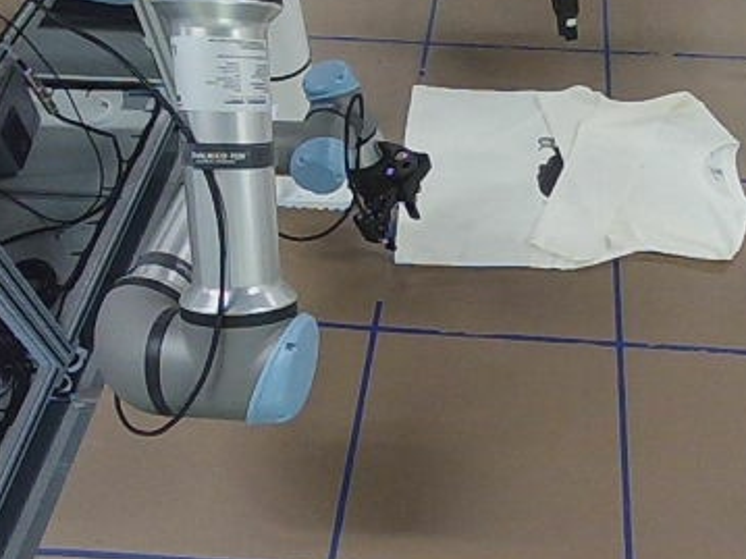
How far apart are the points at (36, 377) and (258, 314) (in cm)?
161.9
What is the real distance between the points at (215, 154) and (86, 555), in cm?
63.5
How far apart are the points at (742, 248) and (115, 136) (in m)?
2.159
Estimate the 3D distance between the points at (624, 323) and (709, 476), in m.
0.292
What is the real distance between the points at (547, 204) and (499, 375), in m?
0.378
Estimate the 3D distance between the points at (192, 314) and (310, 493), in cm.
41.8
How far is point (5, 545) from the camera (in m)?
1.909
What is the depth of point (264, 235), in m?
0.739
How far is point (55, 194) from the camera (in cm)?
245.4
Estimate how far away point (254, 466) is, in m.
1.111
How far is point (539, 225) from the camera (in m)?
1.386
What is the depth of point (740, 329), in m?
1.258
